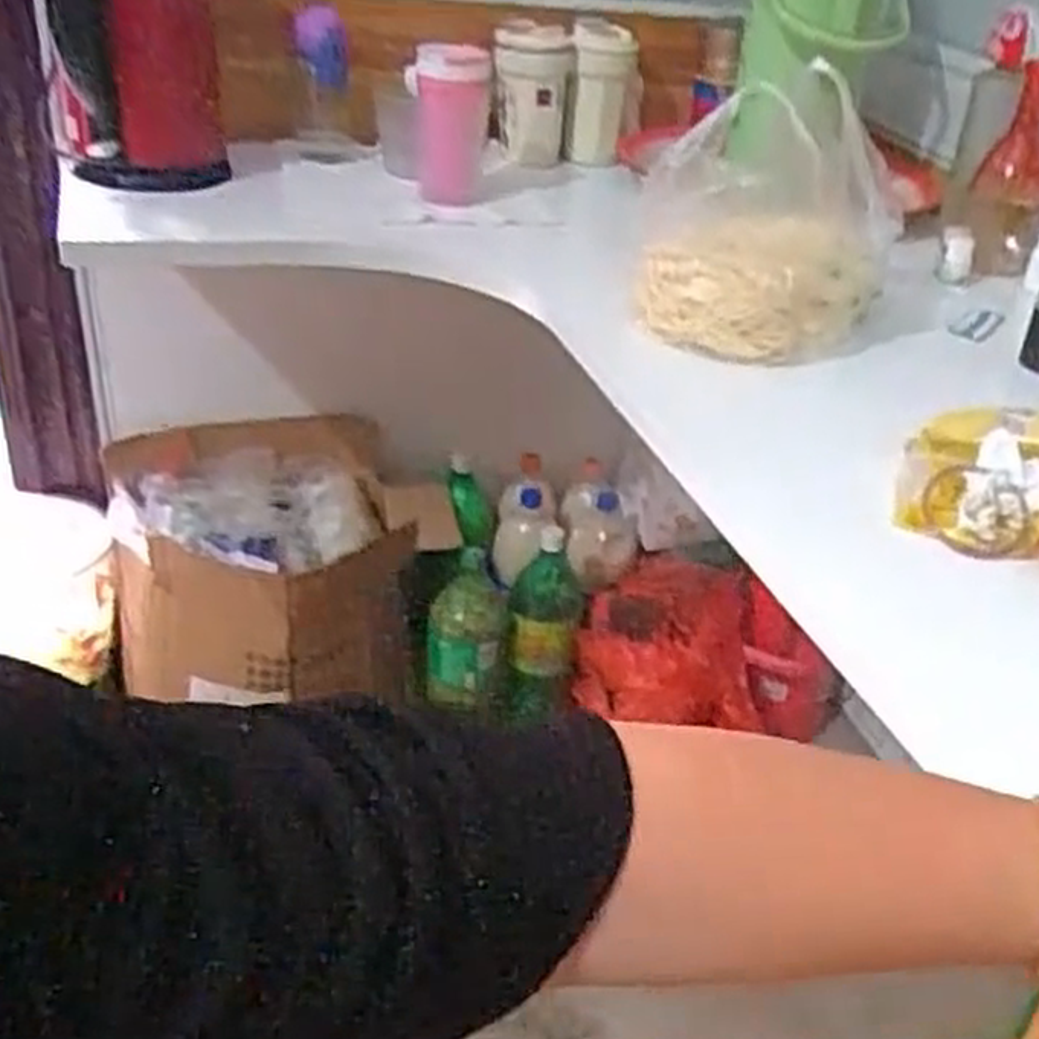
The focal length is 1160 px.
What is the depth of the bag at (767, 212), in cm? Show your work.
Edges: (809, 62), (809, 362)
True span ≈ 24.9 cm
Apparent span = 362 − 62 = 300 px
Distance = focal length × true span ÷ apparent span = 1160 × 24.9 ÷ 300 = 96.3 cm
